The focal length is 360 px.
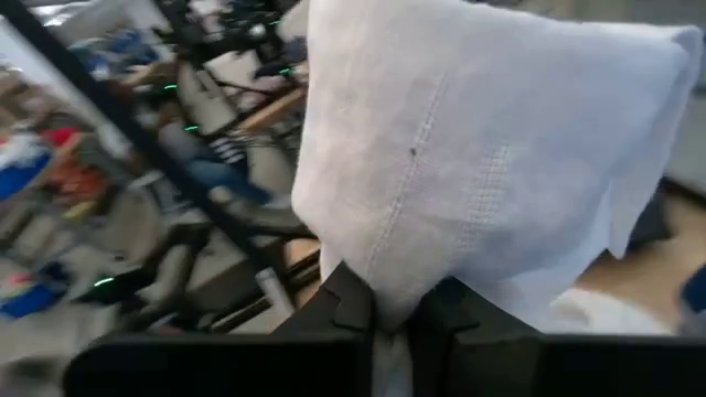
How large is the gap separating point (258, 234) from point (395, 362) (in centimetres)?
70.0

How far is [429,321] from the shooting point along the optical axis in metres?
0.072

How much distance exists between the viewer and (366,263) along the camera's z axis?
0.084 metres

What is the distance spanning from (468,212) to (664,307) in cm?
61.7

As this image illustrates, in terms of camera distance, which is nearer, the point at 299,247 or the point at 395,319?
the point at 395,319

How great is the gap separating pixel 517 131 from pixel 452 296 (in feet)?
0.132

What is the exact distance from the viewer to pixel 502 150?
80 mm

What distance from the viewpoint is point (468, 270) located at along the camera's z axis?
3.26 inches

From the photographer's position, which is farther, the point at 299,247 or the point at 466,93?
the point at 299,247

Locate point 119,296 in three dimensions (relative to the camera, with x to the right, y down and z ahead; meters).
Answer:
(-0.507, 0.210, 0.769)

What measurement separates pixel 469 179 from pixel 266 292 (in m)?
0.762

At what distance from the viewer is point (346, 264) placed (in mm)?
86

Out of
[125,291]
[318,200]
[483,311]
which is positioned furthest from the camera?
[125,291]

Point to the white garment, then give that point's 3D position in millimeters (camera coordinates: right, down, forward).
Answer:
(385, 275), at (8, 17, 81)

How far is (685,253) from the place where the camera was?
1.768 ft

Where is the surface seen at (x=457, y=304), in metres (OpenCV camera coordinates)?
(0.020, 0.020, 0.067)

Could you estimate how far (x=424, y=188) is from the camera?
0.079 metres

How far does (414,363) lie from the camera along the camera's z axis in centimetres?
8.4
